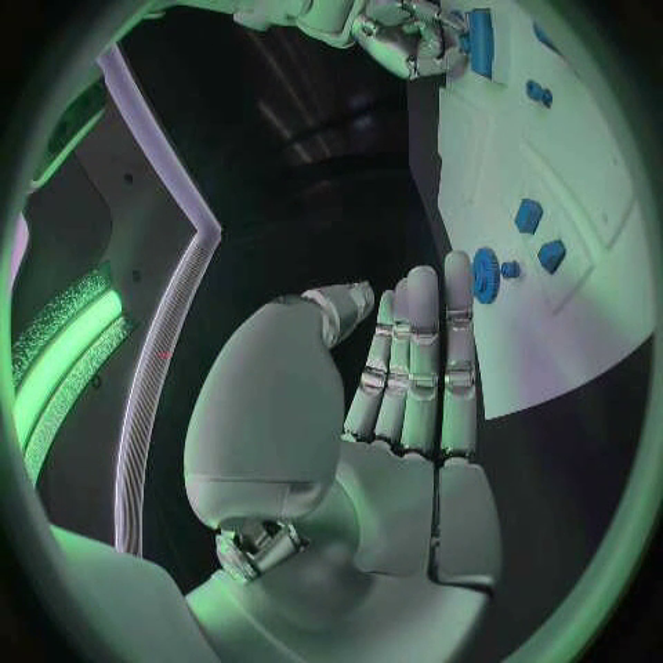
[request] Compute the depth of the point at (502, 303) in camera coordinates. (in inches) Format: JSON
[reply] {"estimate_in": 7}
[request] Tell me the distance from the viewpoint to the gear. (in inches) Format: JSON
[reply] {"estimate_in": 7}
